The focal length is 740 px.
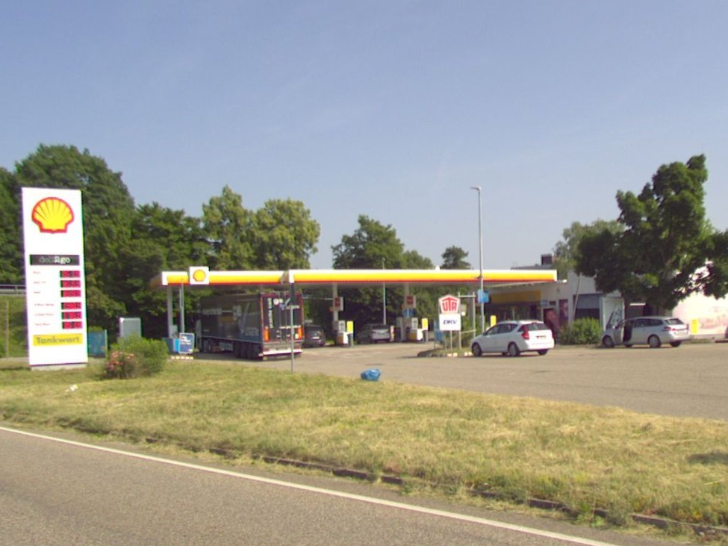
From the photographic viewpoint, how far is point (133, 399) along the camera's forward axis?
14.2 metres

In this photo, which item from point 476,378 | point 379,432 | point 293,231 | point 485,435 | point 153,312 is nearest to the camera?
point 485,435

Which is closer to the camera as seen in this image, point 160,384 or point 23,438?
point 23,438

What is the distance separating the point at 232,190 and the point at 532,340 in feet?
174

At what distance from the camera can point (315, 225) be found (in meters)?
80.4

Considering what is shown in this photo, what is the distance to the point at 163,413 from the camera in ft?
40.0

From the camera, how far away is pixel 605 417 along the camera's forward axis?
9.57 meters

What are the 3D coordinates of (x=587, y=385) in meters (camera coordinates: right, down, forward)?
(5.27, 2.57, 17.08)

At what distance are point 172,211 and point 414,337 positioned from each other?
2948 centimetres

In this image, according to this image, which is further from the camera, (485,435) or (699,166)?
(699,166)

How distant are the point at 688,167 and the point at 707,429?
111 feet

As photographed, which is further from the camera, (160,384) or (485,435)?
(160,384)

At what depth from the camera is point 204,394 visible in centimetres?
1420

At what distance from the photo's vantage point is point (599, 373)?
19.9 m

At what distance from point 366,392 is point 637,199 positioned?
2872cm

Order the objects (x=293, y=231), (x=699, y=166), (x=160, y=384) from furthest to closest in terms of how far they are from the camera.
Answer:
(x=293, y=231)
(x=699, y=166)
(x=160, y=384)

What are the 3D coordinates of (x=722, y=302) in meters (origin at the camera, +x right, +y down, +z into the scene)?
(21.63, 1.69, 43.37)

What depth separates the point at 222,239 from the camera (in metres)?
77.2

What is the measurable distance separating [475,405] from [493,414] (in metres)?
1.29

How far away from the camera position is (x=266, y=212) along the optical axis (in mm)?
80008

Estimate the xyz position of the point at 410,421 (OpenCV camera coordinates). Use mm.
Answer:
(631, 1935, 9877)

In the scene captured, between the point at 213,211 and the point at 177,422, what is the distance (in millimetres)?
66277

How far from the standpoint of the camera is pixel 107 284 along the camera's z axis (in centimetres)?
7381
